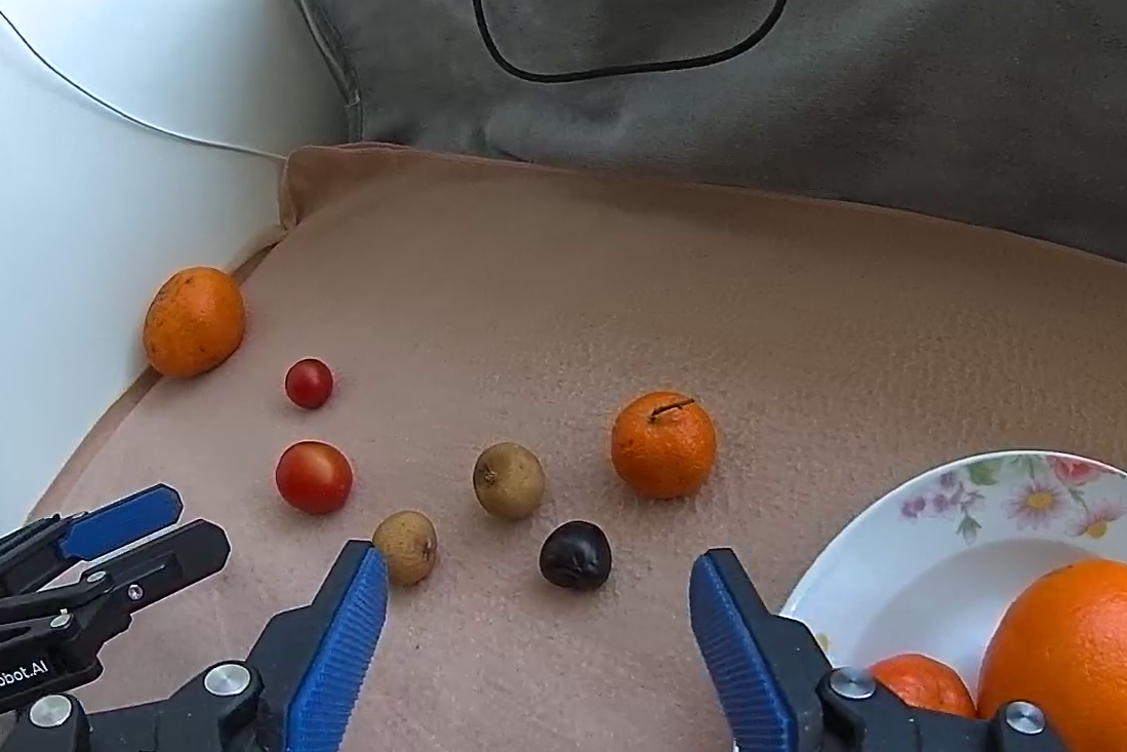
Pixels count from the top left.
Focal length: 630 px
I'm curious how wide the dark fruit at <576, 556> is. 24 mm
